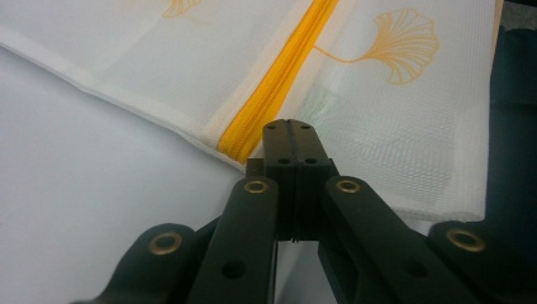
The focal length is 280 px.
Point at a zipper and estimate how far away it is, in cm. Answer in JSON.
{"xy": [279, 81], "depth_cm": 13.0}
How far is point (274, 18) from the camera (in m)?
0.15
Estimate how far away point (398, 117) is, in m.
0.11
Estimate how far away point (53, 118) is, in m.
0.12
